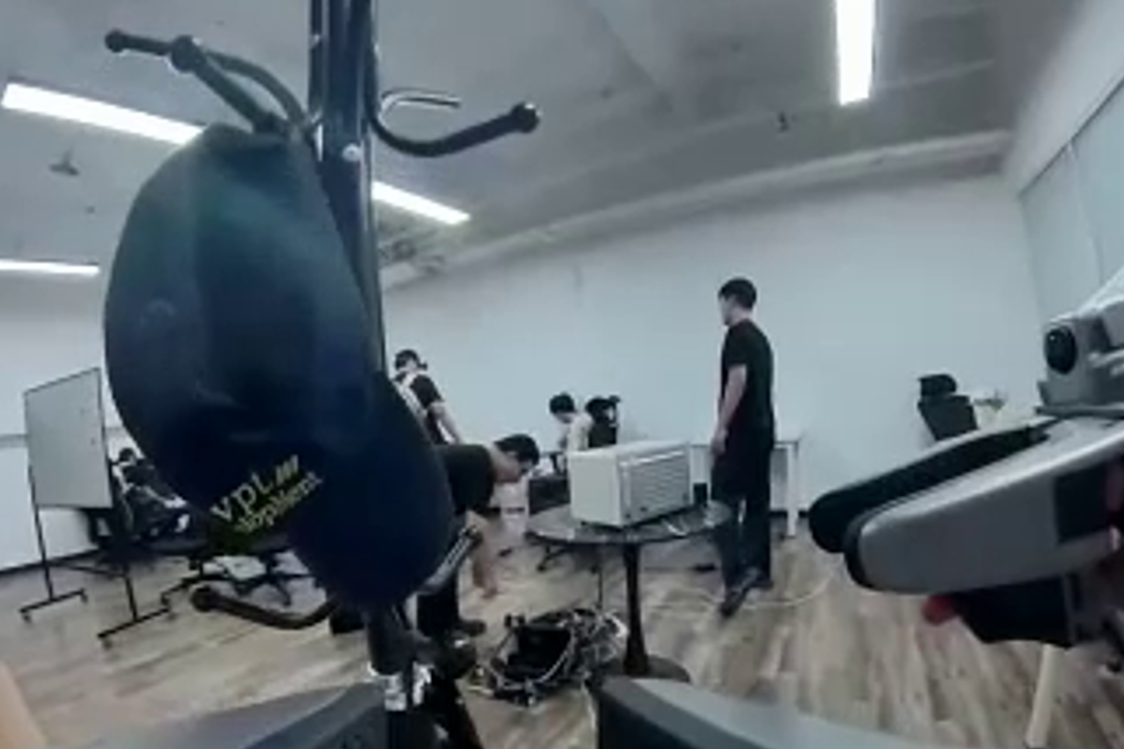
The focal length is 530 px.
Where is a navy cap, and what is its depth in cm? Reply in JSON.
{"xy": [250, 386], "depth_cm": 23.3}
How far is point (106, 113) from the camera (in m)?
2.030
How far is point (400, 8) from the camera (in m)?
2.719
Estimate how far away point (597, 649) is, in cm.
234.3
